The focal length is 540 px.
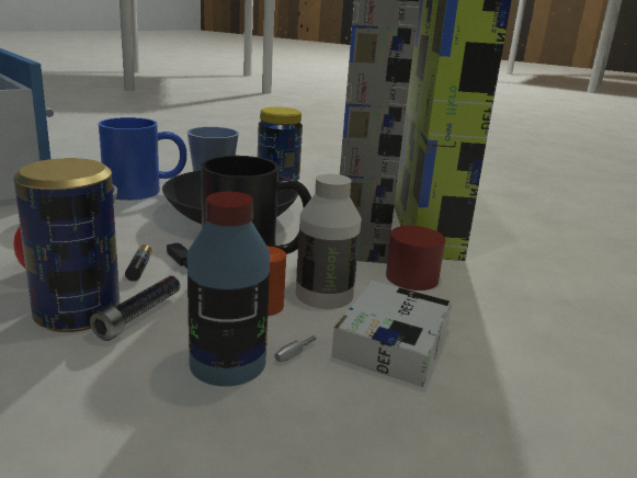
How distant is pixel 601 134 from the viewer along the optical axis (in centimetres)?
129.8

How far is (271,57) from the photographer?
1.508 metres

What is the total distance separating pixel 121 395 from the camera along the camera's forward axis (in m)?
0.359

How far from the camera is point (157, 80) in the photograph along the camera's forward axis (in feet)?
5.413

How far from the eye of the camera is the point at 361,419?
355 millimetres

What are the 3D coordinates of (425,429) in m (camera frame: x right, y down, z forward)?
(0.068, 0.119, 0.351)

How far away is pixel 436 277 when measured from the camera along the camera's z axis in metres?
0.523

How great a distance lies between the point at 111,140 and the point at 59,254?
1.001ft

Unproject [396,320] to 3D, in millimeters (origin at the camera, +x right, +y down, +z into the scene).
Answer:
(59, 61, 415)

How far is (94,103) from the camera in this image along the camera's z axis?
125.0 cm

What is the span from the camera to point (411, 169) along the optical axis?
2.002 feet

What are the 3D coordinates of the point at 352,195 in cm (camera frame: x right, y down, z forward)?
(3.4, -4.3, 53.8)

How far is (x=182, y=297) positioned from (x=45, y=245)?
12.8cm

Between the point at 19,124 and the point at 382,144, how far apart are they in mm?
419

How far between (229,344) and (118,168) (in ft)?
1.287

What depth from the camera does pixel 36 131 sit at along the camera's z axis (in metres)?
0.626

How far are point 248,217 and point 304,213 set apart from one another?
11.9 cm
